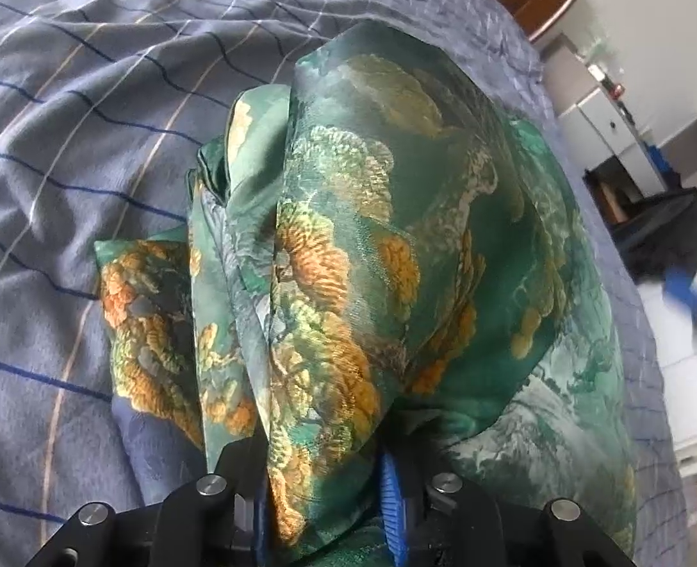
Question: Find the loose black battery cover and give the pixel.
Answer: not found

Question: Where in the image can you see a green floral garment?
Answer: (x=391, y=268)

Question: Could you work out the distance between pixel (x=234, y=512) and pixel (x=574, y=149) (inches)? Just the number.
Answer: 78.5

